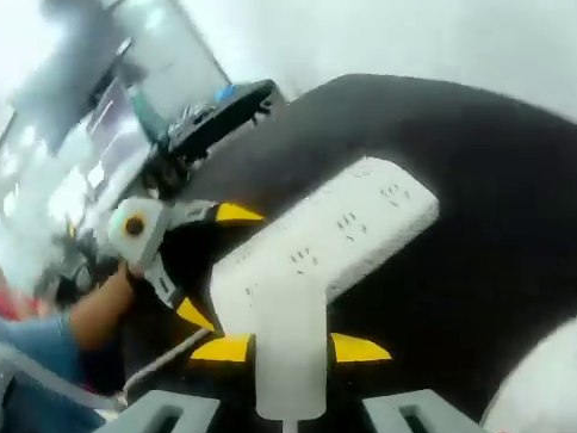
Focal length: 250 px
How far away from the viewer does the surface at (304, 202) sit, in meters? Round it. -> 0.24 m
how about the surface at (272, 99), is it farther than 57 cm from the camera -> yes
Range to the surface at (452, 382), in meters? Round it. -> 0.10 m
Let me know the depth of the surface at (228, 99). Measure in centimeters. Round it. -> 138 cm
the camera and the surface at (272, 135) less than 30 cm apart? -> no
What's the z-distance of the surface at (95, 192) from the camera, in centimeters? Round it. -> 185 cm
